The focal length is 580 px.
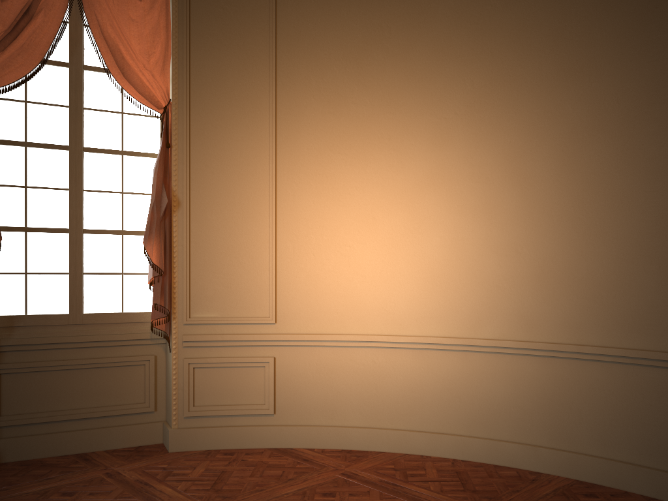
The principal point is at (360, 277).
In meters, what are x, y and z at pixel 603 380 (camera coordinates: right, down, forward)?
(1.57, 0.67, 3.73)

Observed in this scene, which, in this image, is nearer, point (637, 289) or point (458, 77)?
point (637, 289)

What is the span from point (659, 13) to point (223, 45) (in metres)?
3.04

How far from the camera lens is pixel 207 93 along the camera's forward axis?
4469 mm

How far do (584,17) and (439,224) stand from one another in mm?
1664

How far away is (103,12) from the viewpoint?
13.9 feet

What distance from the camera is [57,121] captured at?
14.1 feet

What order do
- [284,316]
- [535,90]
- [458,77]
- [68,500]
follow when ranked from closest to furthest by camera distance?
[68,500], [535,90], [458,77], [284,316]

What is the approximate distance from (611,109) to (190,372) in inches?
138

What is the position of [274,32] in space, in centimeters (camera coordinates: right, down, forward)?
(-67, -190, 449)

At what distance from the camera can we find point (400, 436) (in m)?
4.37

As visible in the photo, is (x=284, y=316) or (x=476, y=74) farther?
(x=284, y=316)

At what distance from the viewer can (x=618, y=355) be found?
11.9 ft

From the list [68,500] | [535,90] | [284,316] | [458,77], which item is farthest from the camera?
[284,316]

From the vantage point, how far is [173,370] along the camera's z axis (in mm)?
4422

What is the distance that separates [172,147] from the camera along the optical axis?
14.5ft

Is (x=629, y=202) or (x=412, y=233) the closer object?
(x=629, y=202)

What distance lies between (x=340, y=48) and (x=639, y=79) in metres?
2.16

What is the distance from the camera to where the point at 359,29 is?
14.7ft

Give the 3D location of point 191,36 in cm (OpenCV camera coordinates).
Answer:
(-130, -185, 444)

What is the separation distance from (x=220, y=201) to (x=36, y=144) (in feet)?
4.49

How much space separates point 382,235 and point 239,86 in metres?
1.61

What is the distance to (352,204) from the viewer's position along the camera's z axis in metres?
4.48
